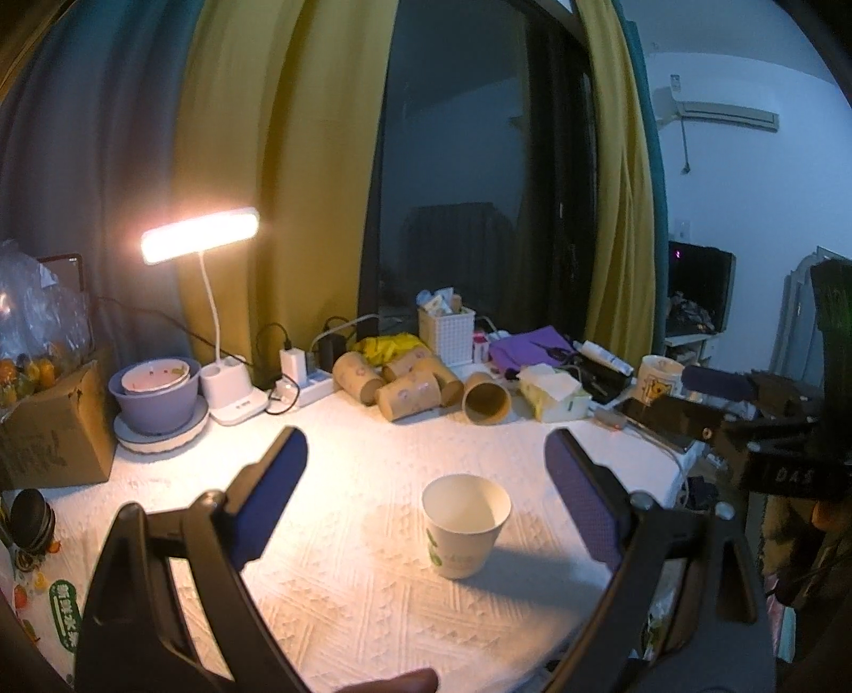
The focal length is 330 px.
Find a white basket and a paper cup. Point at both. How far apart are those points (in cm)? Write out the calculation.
White basket: at (448, 335), depth ≈ 67.8 cm
Paper cup: at (466, 508), depth ≈ 26.5 cm
Gap across the image ≈ 16.7 cm
Depth gap = 67.8 - 26.5 = 41.3 cm
Total distance = √(gap across the image² + depth gap²) = √(16.7² + 41.3²) = 44.5 cm
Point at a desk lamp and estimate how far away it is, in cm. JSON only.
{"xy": [232, 398], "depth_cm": 47.4}
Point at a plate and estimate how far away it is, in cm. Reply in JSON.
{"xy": [173, 438], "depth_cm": 33.9}
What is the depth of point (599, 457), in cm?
39.2
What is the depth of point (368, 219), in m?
0.656
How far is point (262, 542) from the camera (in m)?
0.074
